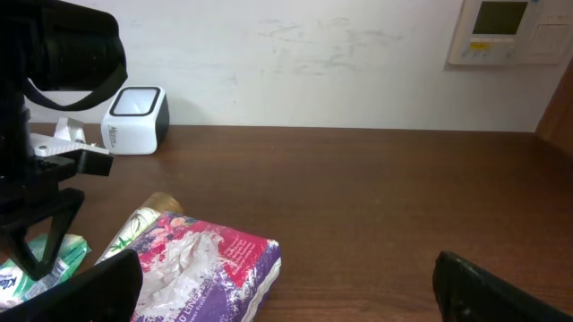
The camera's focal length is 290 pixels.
How far past the fingertips, in the pointing direction, is the green packet? Measure in cm. Return JSON. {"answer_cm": 10.2}
Before approaching the green packet, how far must I move horizontally and vertically to be lined up? Measure in cm. Return JSON. Count right and up as positive. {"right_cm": -22.2, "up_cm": -12.9}
